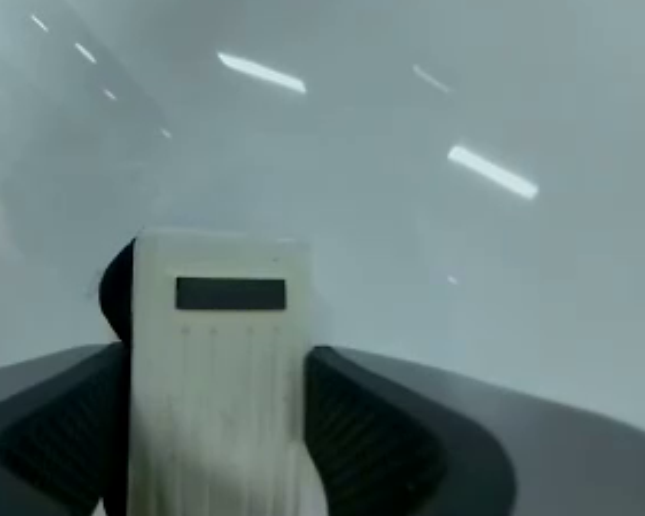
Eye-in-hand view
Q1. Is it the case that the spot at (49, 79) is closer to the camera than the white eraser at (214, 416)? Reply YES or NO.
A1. NO

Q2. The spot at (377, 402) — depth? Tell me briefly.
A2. About 76mm.

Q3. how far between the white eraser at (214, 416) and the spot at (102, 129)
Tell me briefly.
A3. About 152mm, straight-line.

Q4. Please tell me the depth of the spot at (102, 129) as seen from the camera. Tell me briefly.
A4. 148mm, roughly.

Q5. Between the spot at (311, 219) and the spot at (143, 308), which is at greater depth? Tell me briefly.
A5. the spot at (311, 219)

